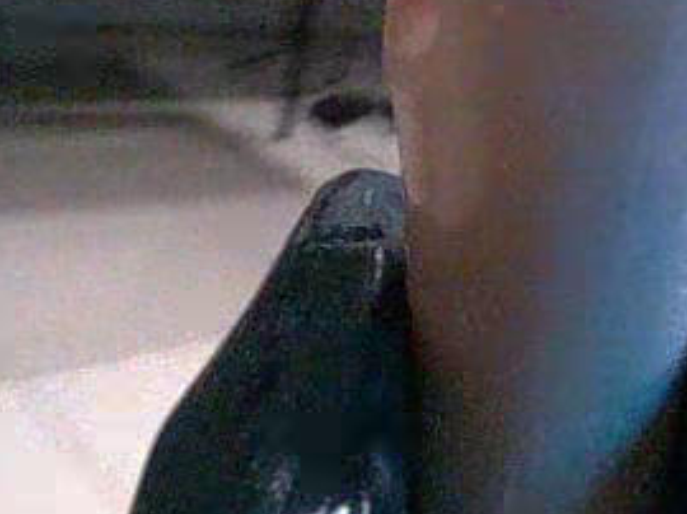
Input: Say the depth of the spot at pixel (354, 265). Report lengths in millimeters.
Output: 74 mm from the camera.
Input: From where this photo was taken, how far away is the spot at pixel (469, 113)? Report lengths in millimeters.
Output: Roughly 60 mm from the viewpoint.
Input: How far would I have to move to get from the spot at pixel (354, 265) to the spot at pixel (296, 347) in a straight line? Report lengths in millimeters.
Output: 8 mm or so.
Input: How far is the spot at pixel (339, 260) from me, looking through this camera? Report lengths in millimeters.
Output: Around 74 mm.
